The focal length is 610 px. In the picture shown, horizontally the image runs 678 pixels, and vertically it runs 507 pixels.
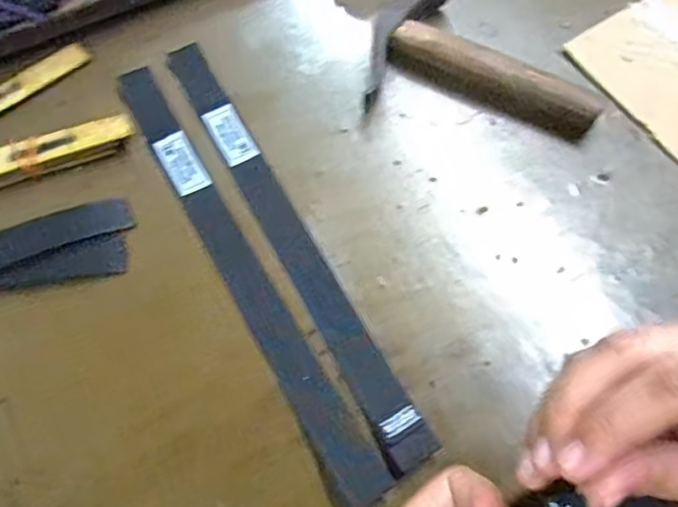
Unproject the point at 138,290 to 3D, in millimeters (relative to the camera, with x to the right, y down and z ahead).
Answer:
(-125, 23, 380)

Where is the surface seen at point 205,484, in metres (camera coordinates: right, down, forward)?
(-0.073, 0.126, 0.333)

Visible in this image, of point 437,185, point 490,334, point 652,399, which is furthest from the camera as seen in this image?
point 437,185

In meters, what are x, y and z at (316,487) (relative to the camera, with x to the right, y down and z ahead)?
(-0.012, 0.127, 0.332)

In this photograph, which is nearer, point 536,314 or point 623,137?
point 536,314

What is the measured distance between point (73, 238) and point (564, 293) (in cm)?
31.1

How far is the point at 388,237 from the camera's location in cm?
39.6

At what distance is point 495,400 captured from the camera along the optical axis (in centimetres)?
34.7

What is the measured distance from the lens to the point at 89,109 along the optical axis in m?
0.426

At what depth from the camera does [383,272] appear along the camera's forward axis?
38.4 centimetres

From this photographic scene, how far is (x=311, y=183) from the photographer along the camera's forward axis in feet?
1.348

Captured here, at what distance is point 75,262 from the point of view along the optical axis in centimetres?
38.4

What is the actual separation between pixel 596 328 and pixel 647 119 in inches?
6.31

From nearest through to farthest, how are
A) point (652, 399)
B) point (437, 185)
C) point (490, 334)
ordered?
1. point (652, 399)
2. point (490, 334)
3. point (437, 185)

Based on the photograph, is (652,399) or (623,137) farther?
(623,137)

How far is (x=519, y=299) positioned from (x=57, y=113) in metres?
0.334

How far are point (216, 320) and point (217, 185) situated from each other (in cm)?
9.5

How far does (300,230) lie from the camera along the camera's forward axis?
15.56 inches

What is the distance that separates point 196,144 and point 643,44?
0.327 meters

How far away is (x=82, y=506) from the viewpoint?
33.1 centimetres

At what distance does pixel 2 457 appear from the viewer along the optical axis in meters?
0.339

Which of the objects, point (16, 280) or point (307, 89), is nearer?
point (16, 280)

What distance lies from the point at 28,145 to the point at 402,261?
260mm
